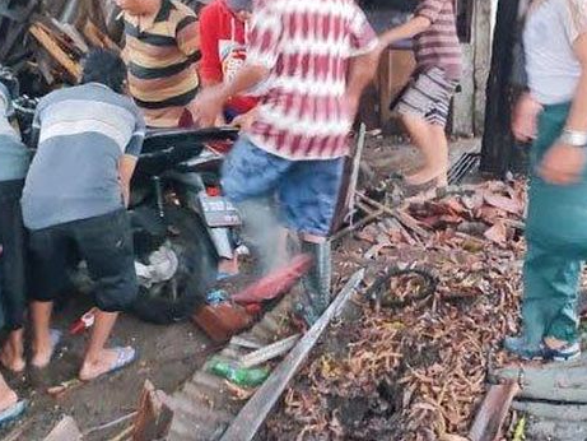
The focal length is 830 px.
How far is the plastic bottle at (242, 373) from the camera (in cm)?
383.7
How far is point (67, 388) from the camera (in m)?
4.078
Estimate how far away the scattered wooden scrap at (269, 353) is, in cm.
390.8
